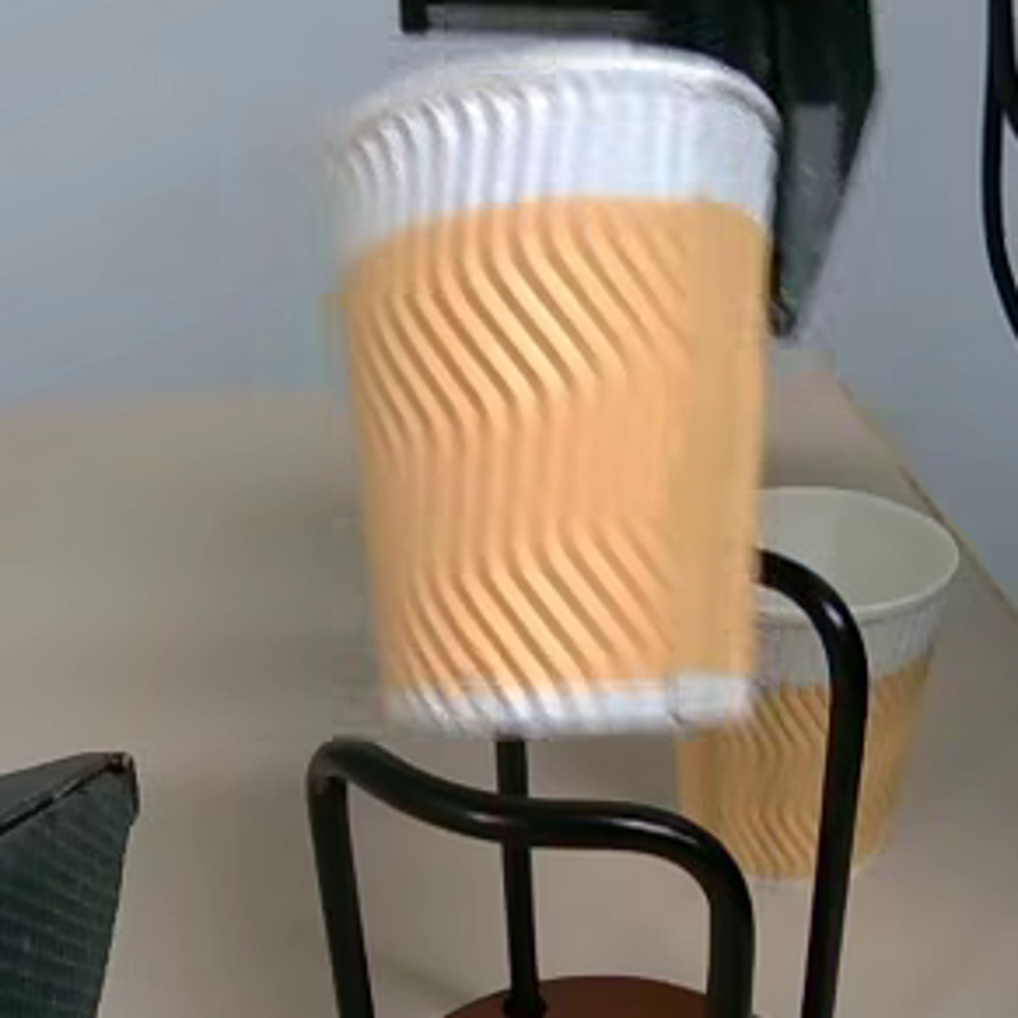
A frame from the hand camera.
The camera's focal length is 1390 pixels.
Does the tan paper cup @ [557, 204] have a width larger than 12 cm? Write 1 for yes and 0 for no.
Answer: 0
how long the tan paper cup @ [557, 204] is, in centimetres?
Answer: 8.9 cm
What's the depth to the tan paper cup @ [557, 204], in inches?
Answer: 7.0 in
